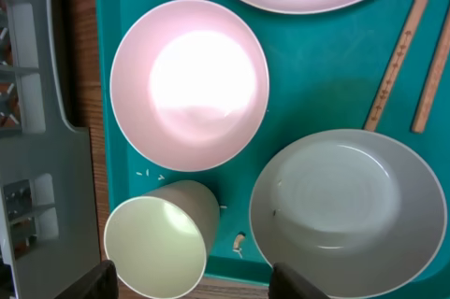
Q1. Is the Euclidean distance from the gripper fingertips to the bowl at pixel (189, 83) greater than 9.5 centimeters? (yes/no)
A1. yes

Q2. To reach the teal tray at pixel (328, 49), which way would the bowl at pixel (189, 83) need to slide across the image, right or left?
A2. right

